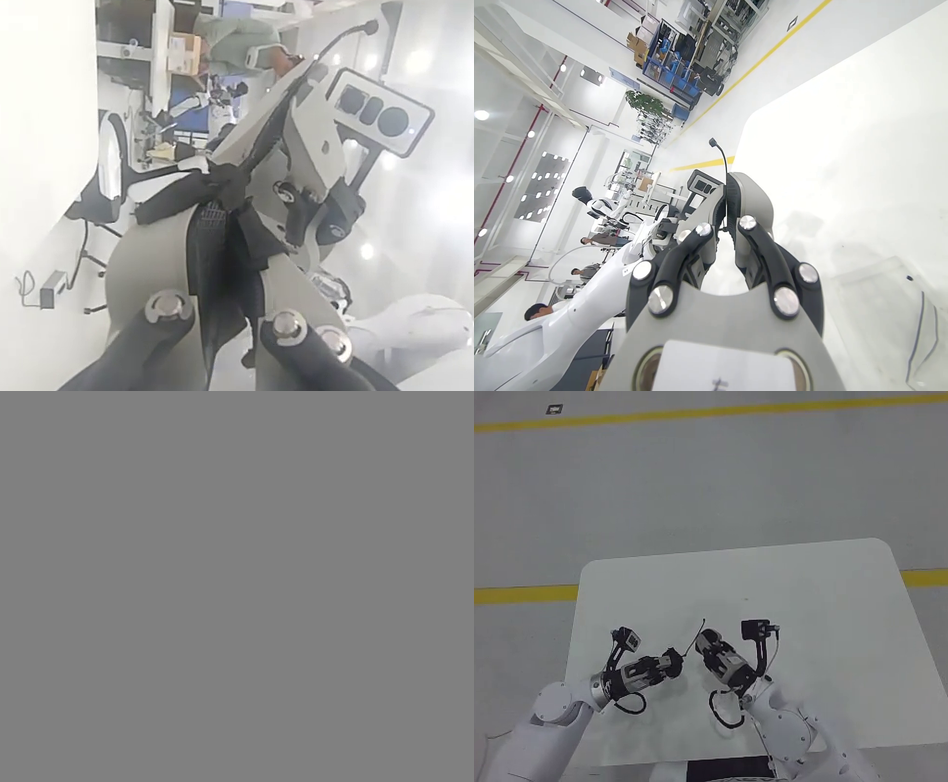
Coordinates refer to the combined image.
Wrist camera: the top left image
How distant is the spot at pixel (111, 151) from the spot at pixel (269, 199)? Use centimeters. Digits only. 229.0
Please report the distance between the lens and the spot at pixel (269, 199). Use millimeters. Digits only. 192
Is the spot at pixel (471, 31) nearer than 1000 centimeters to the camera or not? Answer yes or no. yes
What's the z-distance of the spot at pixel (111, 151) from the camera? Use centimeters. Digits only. 235.1
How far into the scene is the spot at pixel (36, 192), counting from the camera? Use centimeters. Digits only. 46.8
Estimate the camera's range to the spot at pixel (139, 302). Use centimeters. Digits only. 11.2
